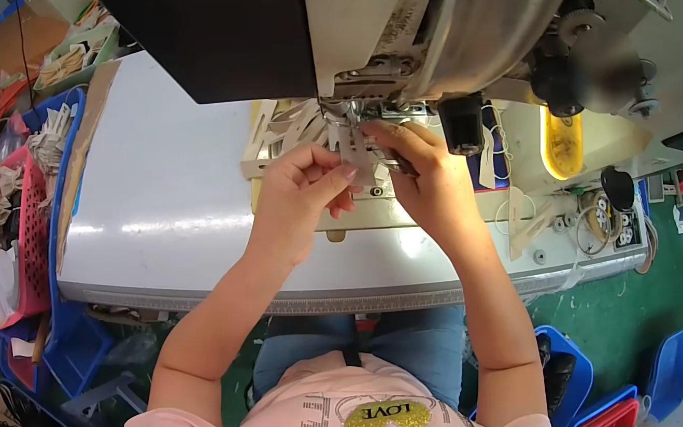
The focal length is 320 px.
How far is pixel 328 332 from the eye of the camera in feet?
1.797

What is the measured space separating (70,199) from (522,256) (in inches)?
31.21

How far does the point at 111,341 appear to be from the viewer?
38.90 inches

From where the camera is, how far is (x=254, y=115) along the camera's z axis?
454 millimetres

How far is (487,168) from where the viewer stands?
432 millimetres

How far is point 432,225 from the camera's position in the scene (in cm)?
25.3

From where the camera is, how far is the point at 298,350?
0.496 metres

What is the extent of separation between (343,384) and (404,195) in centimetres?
26.3

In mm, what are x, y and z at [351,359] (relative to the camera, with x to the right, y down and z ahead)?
(20, 217, 440)

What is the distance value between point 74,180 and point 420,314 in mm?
703

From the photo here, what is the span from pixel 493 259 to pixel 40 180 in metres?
0.860

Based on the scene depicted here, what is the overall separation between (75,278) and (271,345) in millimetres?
390

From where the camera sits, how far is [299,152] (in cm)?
26.5

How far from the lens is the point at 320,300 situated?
426 mm

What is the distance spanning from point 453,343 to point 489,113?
39.3 cm

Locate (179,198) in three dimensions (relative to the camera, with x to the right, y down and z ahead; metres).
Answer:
(-0.455, -0.044, 0.815)

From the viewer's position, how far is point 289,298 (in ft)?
1.386

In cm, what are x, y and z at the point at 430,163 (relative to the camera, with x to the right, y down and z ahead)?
(6.6, -3.7, 22.8)
